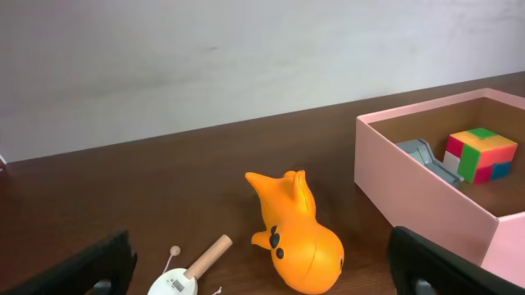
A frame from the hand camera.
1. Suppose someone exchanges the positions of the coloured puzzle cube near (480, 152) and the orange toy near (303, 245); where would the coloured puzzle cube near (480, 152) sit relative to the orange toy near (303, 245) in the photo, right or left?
left
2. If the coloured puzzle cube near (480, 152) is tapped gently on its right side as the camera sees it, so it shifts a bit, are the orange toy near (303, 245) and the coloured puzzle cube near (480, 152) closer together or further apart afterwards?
closer together
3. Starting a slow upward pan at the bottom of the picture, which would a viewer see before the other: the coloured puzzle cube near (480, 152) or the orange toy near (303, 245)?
the orange toy
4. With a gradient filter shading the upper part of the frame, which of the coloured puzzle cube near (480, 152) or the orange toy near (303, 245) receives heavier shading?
the coloured puzzle cube
